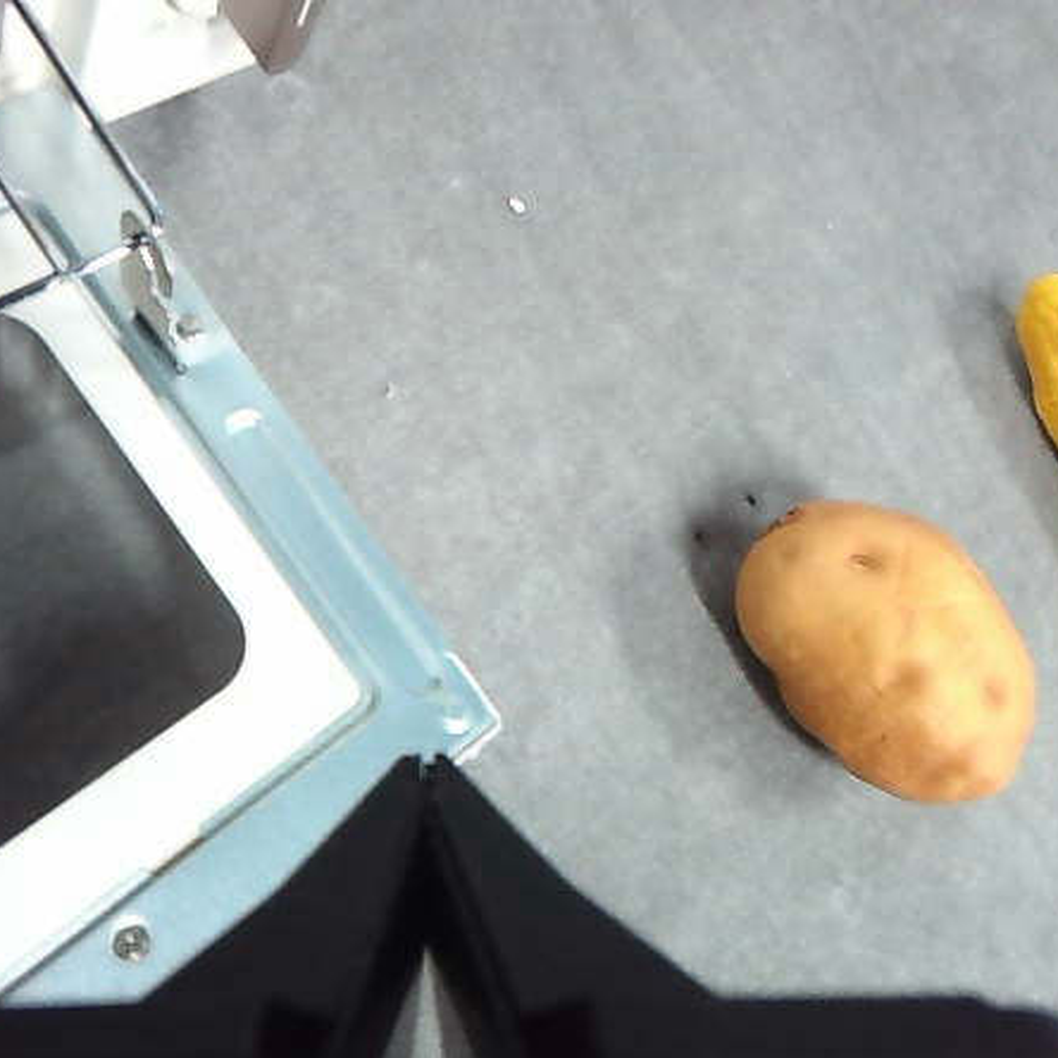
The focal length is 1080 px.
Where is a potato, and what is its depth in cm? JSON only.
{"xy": [890, 642], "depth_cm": 28.3}
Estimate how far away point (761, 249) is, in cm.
36.1
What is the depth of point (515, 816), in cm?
28.9
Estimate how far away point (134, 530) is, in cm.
26.3
